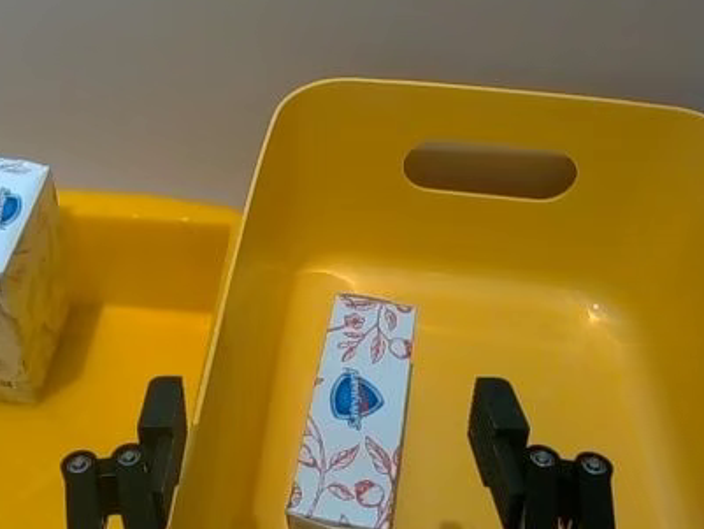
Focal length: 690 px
Compute the depth of the carton at column 359, row 368 in camera coordinates.
A: 57.4 cm
B: 27.0 cm
C: 39.4 cm
D: 83.6 cm
=> B
Looking from the camera, how much further away is pixel column 344, row 384 than pixel column 69, row 480?
A: 12.8 cm
B: 8.4 cm
C: 29.9 cm
D: 19.6 cm
=> A
how far away is the carton at column 359, row 368 from pixel column 344, row 384
=> 0.9 cm.
What's the camera depth reading for pixel column 346, row 97?
A: 30.7 cm
B: 47.2 cm
C: 72.4 cm
D: 111.1 cm
=> A
